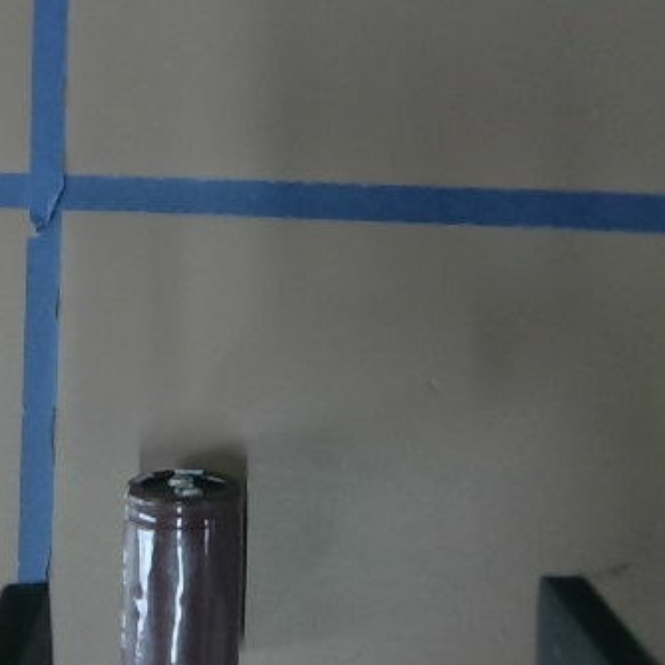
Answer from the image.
Operator question: is the capacitor to the gripper's left in this view?
Yes
How far away along the pointing direction is the capacitor from the gripper fingertips? No need to be exact.
6 cm
